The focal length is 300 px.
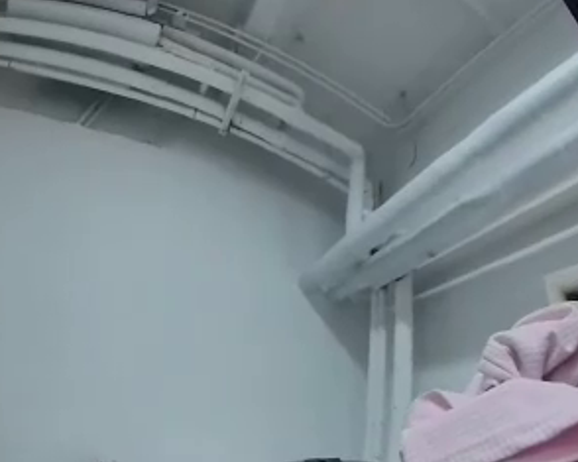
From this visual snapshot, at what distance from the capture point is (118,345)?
3.861 feet

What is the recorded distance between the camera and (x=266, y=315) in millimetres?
1529

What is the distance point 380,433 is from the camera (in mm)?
1088

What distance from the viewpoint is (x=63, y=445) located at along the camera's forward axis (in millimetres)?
872

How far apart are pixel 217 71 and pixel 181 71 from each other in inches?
7.85

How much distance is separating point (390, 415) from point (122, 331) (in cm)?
128.6

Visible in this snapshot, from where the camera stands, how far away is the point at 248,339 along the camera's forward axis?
4.687ft

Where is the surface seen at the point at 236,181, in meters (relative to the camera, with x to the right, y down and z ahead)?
(-0.318, -0.305, 1.874)

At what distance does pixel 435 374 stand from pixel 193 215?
1.525m

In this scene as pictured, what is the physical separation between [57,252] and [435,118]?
7.489ft

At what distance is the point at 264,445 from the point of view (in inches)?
46.38

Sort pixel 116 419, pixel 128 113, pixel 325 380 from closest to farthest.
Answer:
1. pixel 116 419
2. pixel 325 380
3. pixel 128 113

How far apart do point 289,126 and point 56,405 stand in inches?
74.72

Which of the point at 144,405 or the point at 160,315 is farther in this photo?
the point at 160,315

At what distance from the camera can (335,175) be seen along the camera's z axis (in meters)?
1.937

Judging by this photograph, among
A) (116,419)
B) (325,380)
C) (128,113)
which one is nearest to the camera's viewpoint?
(116,419)

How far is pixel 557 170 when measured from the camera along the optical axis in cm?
81.0

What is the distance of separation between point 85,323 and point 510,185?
179.2 cm

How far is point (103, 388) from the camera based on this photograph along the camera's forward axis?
41.67 inches

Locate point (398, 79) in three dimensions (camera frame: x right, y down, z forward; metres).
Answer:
(0.689, -1.040, 1.905)

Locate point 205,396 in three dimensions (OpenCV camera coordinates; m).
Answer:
(-0.406, 0.737, 1.206)

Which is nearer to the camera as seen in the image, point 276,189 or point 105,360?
point 105,360

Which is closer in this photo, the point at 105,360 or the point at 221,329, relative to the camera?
the point at 105,360
